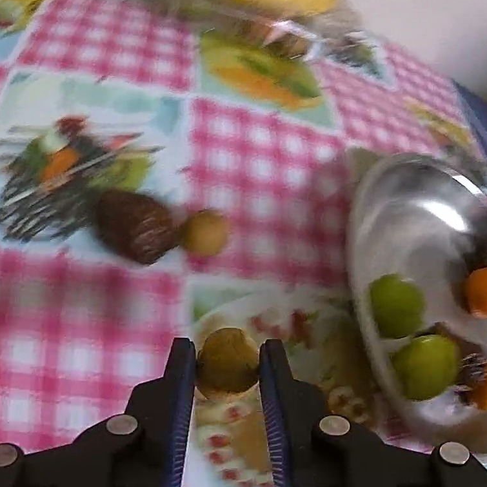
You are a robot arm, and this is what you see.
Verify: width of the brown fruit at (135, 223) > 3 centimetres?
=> yes
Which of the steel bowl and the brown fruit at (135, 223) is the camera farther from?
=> The steel bowl, by depth.
